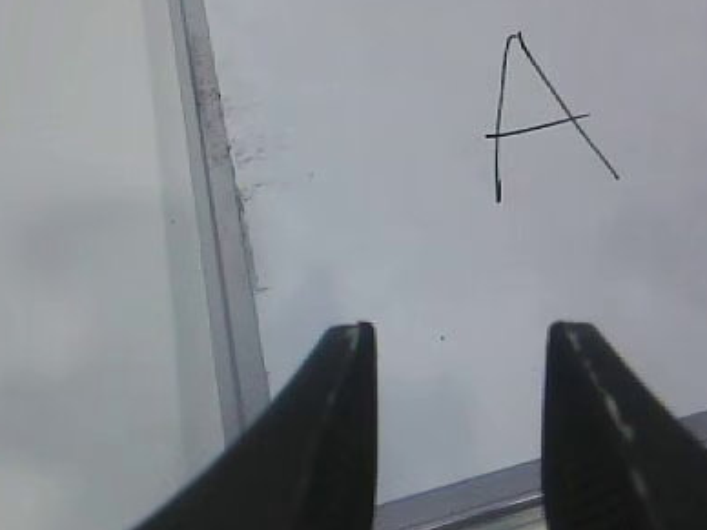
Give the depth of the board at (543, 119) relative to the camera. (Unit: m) Roughly 0.418 m.
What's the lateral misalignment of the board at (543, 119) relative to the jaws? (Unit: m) Should be 0.043 m to the right.
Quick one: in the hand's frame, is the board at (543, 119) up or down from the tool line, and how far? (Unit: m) You'd move 0.063 m down.
